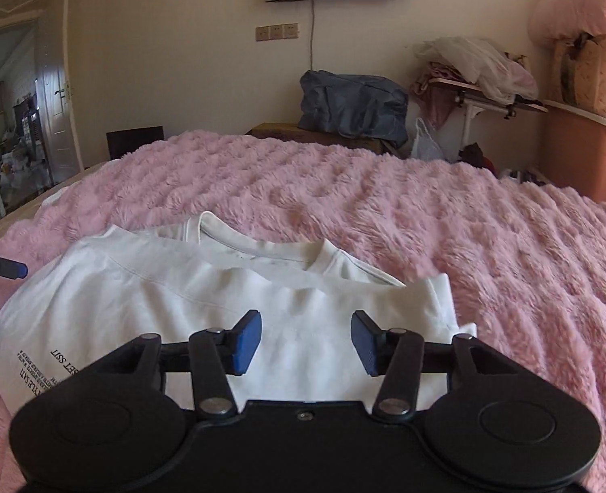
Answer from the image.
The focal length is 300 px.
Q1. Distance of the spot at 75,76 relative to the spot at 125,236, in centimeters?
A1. 278.9 centimeters

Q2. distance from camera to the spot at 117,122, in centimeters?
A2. 194.9 centimeters

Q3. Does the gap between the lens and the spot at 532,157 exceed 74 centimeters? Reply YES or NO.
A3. YES

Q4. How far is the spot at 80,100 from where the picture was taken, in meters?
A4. 1.942 meters

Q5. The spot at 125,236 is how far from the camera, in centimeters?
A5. 37.2 centimeters

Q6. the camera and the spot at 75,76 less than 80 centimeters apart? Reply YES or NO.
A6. NO

